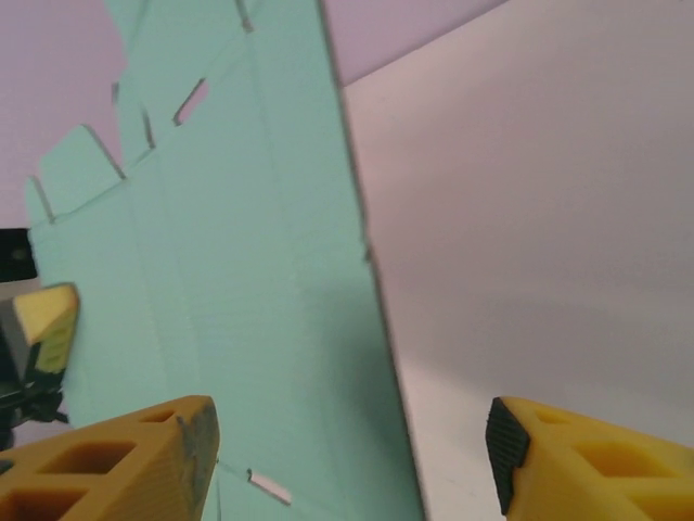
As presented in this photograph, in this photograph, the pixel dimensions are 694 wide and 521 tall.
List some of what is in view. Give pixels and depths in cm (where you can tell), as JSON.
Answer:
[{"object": "counter", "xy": [521, 217], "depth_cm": 36.1}, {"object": "paper box", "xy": [239, 271]}]

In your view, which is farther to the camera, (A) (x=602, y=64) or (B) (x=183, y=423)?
(A) (x=602, y=64)

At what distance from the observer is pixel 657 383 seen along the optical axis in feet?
0.777

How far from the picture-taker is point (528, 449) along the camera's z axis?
3.11 inches

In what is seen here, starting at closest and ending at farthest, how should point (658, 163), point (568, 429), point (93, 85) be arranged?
1. point (568, 429)
2. point (658, 163)
3. point (93, 85)

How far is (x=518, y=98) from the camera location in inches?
16.59

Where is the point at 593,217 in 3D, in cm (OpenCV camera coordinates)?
(17.8, -3.1, 30.7)

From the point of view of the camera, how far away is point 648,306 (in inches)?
10.06

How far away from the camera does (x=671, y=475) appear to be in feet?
0.205

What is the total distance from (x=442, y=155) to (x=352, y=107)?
329mm

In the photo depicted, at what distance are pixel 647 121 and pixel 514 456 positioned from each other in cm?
31.6

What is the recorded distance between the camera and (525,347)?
310 mm

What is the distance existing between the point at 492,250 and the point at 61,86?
0.650 meters

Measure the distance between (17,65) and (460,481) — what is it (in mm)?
755

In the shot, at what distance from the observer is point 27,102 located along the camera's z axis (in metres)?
0.607

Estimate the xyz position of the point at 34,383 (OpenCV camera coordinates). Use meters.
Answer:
(-0.229, 0.090, 0.305)

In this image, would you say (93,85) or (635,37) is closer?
(635,37)

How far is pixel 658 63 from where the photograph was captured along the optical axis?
0.314 m
